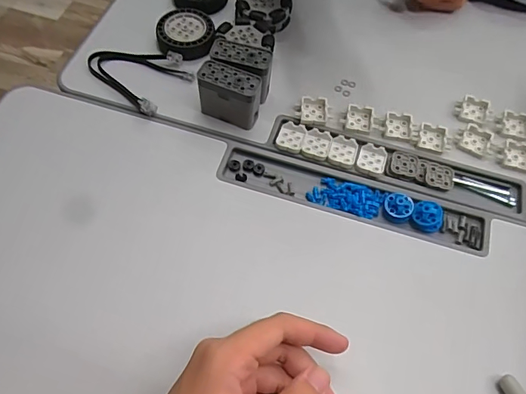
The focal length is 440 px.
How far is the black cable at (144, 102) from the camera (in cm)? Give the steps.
Edges: (92, 74), (193, 74)
Actual size ≈ 10.3 cm
Size in pixels = 193 - 92 = 101 px
Depth = focal length × actual size / size in pixels = 440 × 10.3 / 101 = 44.9 cm
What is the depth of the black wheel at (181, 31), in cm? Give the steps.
Edges: (155, 33), (215, 33)
Actual size ≈ 6.3 cm
Size in pixels = 215 - 155 = 60 px
Depth = focal length × actual size / size in pixels = 440 × 6.3 / 60 = 46.2 cm
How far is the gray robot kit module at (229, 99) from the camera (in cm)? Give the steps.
Edges: (197, 82), (260, 104)
Actual size ≈ 6.2 cm
Size in pixels = √((260 - 197)² + (104 - 82)²) = 67 px
Depth = focal length × actual size / size in pixels = 440 × 6.2 / 67 = 40.7 cm
